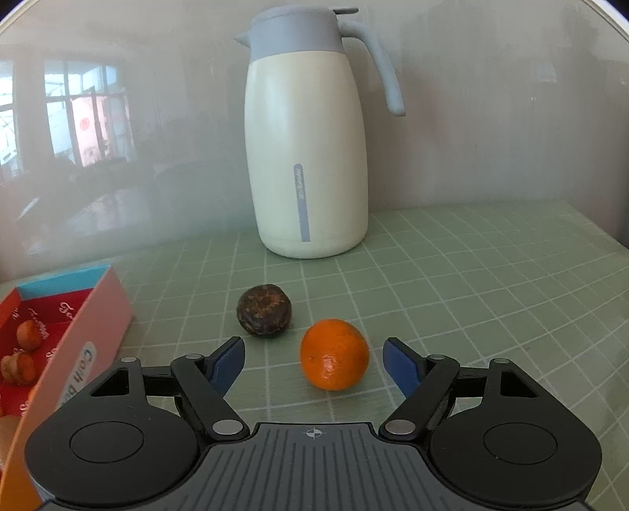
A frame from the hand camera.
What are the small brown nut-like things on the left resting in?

They are in an open box with a red interior.

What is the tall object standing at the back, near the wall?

A cream thermos jug

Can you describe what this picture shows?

A black two-fingered gripper with blue tips faces an orange citrus fruit and a dark brown round object on a green checked surface, with a cream jug behind them and an open colourful box at the left.

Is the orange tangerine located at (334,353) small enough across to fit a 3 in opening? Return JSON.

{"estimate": true}

